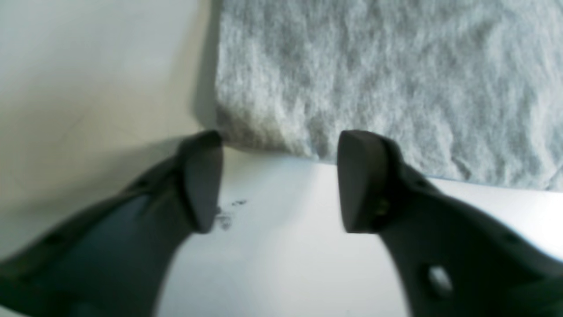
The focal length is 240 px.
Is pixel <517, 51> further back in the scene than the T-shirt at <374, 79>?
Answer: yes
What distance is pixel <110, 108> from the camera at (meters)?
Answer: 0.111 meters
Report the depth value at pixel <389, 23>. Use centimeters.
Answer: 15.0 centimeters
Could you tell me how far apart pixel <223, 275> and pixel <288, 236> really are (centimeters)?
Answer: 3.8 centimeters
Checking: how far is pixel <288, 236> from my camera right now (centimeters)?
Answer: 12.8 centimeters
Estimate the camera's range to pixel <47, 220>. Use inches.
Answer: 4.0 inches
